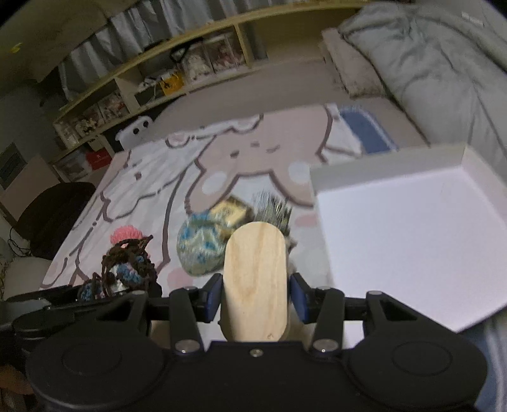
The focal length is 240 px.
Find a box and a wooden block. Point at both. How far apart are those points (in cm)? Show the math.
Box: at (414, 223), depth ~ 28.0 cm
Wooden block: at (254, 296), depth ~ 11.9 cm
Offset across the image ~ 22.4 cm
Depth offset = 28.0 - 11.9 = 16.1 cm
Straight-line distance = sqrt(offset across the image**2 + depth offset**2) = sqrt(22.4**2 + 16.1**2) = 27.6 cm
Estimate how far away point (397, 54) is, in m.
0.443
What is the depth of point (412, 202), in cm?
30.3
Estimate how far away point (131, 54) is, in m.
1.061
